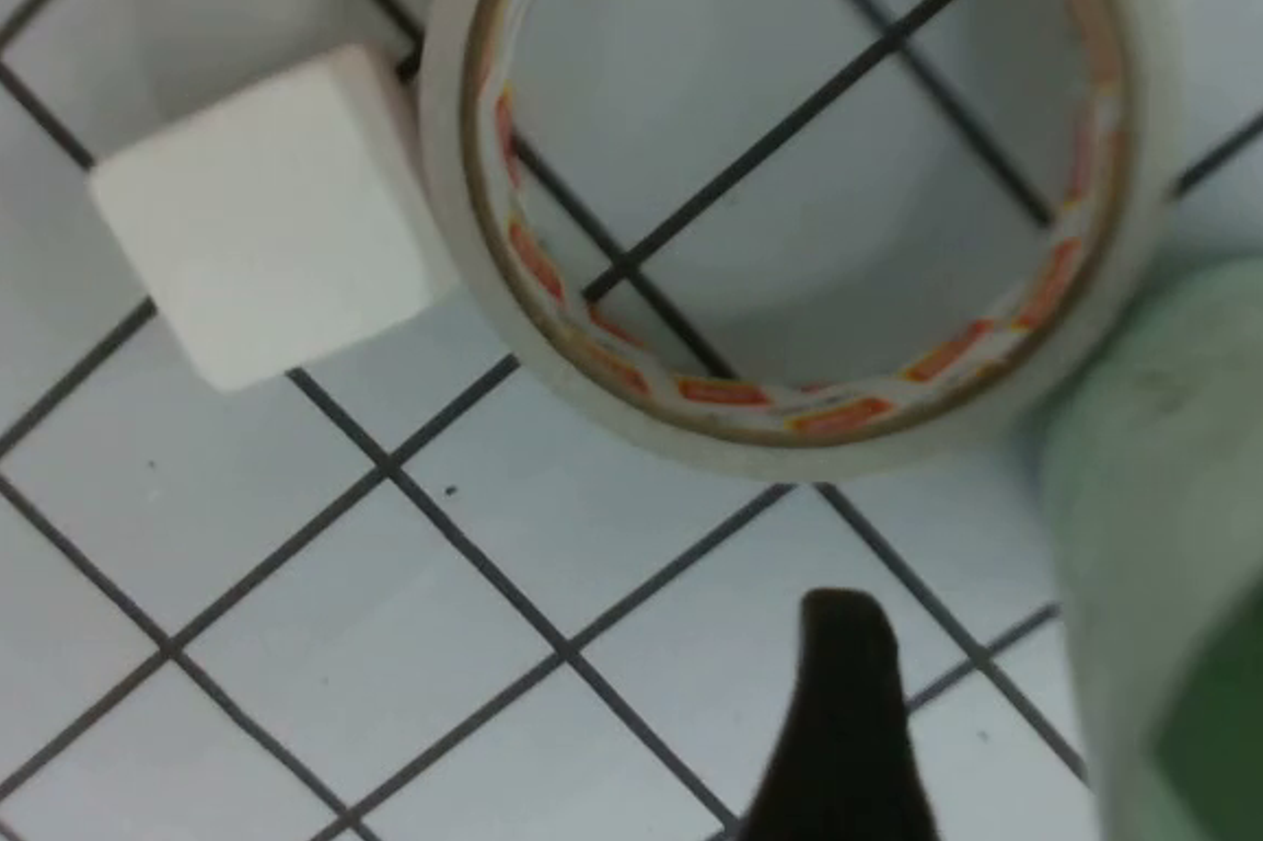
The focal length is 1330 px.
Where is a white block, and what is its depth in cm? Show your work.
Position in the image: (272, 222)
Edges: (152, 290), (417, 158)
Size in the image = √((417 − 152)² + (290 − 158)²) = 296 px
Real size ≈ 3.7 cm
Distance from the camera = focal length × real size / size in the image = 1330 × 3.7 / 296 = 16.6 cm
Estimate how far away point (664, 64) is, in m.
0.184
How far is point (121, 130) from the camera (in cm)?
19.3
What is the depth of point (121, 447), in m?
0.206
